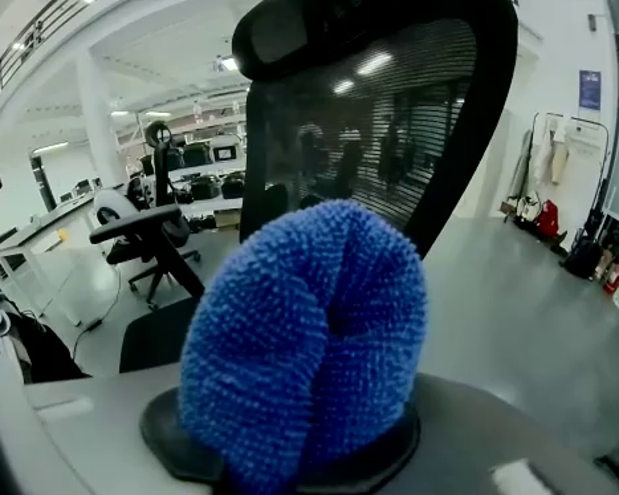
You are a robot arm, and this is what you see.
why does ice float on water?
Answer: water expands as it freezes, so ice is less dense than liquid water.
distance the chair at column 391, row 88 and the surface at column 373, row 137
I need it in mm.
Answer: 57 millimetres
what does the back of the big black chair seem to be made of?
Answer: see-through black mesh
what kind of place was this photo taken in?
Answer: a bright, open office or lab
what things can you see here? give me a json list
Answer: ["fuzzy blue cloth", "black mesh office chair", "another office chair", "desks", "clothes rack with hanging clothes", "red bag", "dark bags", "blue wall poster", "white pillar", "ceiling lights"]
